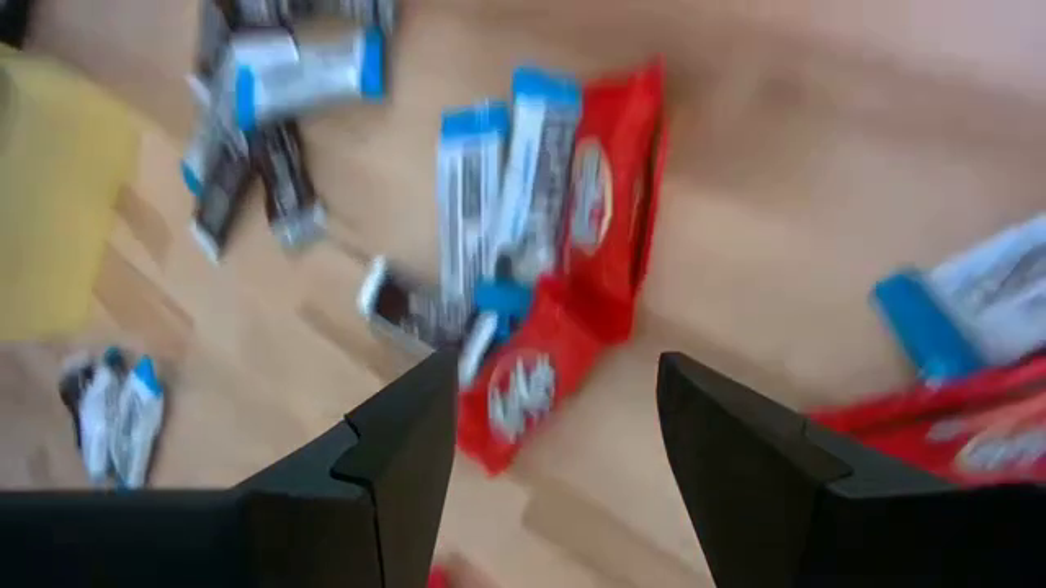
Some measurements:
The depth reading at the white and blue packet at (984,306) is 14.1 centimetres.
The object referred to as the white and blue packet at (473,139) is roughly 8.3 centimetres long.
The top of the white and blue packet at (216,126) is 1.6 centimetres above the tabletop.
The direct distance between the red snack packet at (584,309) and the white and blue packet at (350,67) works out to 16.5 centimetres.
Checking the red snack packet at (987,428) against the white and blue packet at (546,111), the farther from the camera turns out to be the white and blue packet.
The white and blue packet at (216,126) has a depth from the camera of 29.7 centimetres.
